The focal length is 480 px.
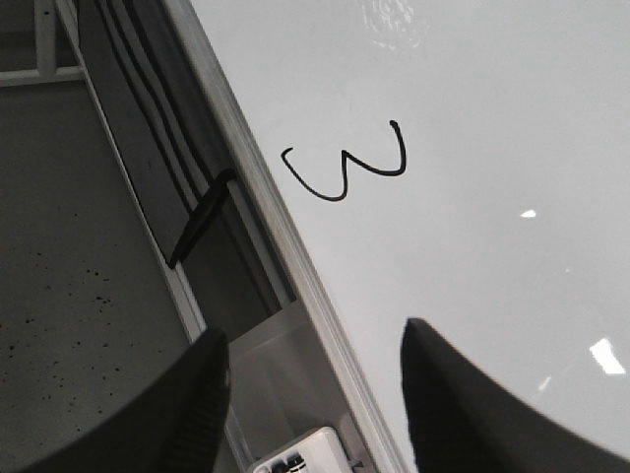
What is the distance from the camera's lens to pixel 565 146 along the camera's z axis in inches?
10.39

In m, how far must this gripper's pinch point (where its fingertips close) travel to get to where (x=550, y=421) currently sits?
0.056

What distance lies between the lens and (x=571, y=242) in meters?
0.263

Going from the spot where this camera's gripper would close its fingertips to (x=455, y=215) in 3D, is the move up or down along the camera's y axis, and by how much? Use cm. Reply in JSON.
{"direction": "up", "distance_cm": 3.8}

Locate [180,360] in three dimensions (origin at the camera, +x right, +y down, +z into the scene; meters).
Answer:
(-0.027, 0.026, 0.094)

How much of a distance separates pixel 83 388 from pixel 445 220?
0.934 meters

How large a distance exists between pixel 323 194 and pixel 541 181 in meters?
0.135

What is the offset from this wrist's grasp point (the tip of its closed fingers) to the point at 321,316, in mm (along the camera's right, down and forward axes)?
(1, 30, 209)

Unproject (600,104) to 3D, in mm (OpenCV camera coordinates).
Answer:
(148, -64, 256)

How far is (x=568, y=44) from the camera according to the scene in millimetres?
262

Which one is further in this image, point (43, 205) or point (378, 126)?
point (43, 205)

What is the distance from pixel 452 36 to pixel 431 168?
0.079 m

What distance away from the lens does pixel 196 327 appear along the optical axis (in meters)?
0.686

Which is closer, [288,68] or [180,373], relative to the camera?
[180,373]

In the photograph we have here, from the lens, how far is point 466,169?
28.7cm

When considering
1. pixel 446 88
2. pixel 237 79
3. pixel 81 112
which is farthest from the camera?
pixel 81 112

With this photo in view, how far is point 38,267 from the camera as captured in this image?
1.035 metres

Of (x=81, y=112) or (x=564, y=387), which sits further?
(x=81, y=112)

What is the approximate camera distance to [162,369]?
1.056m

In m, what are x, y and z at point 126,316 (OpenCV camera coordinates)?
(-0.423, 0.199, 1.066)

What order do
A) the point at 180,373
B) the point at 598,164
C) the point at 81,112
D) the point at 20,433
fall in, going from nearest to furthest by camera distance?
the point at 180,373 < the point at 598,164 < the point at 20,433 < the point at 81,112

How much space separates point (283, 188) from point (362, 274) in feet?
0.275

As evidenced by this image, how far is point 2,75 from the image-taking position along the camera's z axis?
1.119 meters

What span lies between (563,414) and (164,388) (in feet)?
0.833

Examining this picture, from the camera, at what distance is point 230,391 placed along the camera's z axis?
0.631 metres

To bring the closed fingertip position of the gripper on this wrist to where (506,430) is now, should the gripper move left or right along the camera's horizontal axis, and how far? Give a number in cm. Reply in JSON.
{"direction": "right", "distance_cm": 2.6}

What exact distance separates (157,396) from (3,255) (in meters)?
1.129
